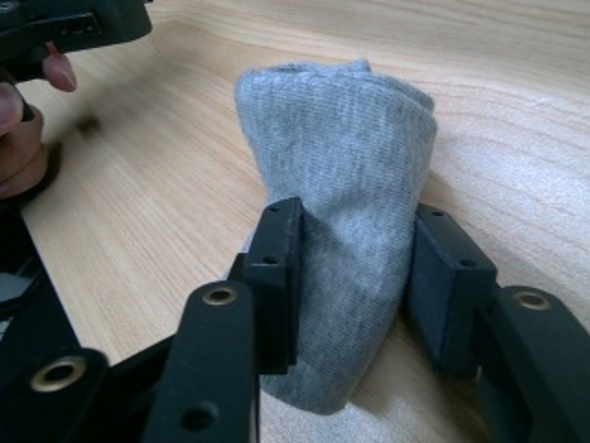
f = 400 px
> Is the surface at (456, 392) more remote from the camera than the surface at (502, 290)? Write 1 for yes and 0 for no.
1
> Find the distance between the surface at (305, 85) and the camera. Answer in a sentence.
It's roughly 3.3 inches from the lens.
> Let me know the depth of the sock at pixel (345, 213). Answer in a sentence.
I'd say 3.4 inches.
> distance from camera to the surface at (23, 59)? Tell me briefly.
Estimated at 7.5 inches.
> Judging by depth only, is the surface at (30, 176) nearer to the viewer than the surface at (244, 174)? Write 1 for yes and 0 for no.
0
